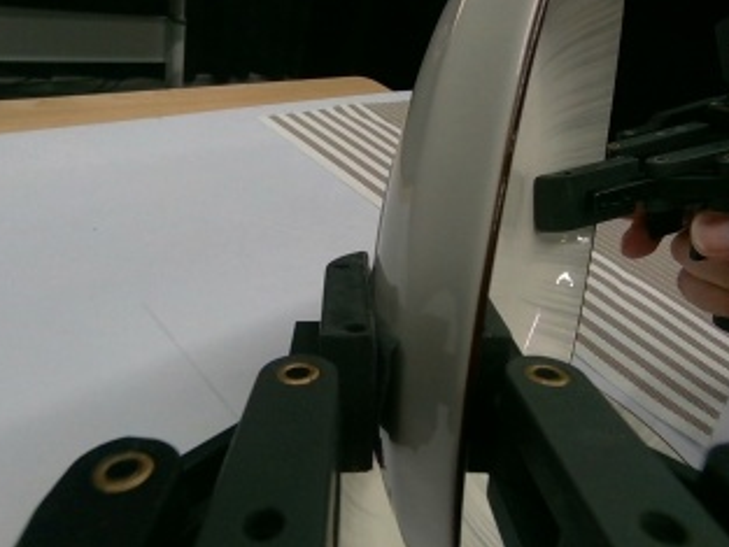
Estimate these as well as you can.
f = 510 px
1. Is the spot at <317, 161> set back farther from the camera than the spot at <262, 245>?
yes
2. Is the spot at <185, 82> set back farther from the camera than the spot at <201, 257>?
yes
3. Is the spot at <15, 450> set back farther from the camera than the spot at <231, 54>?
no
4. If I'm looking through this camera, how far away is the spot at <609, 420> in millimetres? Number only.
64
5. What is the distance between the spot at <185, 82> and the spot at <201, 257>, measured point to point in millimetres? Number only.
1677
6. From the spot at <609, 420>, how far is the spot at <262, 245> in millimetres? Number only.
300
